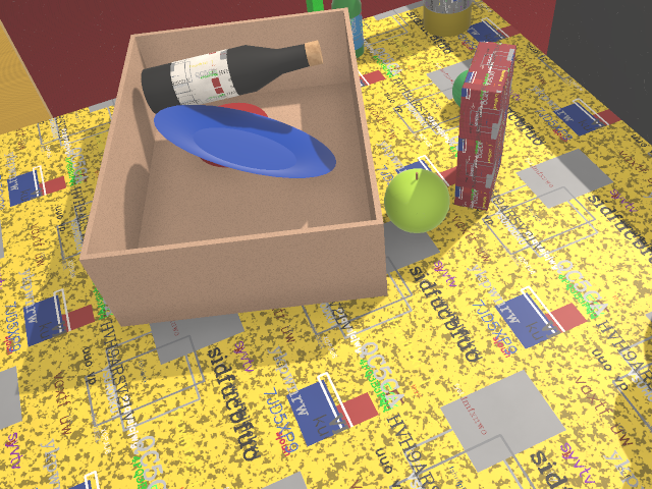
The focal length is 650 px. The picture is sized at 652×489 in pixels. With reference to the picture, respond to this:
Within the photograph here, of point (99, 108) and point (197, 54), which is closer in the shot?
point (197, 54)

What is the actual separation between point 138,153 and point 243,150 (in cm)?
15.3

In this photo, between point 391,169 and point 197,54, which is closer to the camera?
point 391,169

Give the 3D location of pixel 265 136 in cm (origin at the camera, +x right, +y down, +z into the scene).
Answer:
(-8.0, -14.4, 86.9)

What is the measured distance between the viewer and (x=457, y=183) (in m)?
0.77

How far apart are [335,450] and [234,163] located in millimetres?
338

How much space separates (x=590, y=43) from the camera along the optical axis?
119.2 centimetres

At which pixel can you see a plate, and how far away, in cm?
(245, 141), 83.1 cm

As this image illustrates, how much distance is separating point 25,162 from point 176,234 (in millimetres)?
292

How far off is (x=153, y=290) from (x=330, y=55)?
0.45 metres

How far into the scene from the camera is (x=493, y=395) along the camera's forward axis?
63.6 centimetres

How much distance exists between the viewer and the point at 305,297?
0.72 m

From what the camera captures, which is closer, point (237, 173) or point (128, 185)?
point (128, 185)

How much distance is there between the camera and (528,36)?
2325mm

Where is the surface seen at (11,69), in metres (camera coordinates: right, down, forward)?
(-0.992, -0.552, 2.085)

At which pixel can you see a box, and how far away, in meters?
(483, 123), 0.692 meters

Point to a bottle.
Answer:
(223, 73)

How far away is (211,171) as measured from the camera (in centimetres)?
88.2

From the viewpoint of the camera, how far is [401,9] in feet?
3.60

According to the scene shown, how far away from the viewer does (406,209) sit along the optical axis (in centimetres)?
73.2
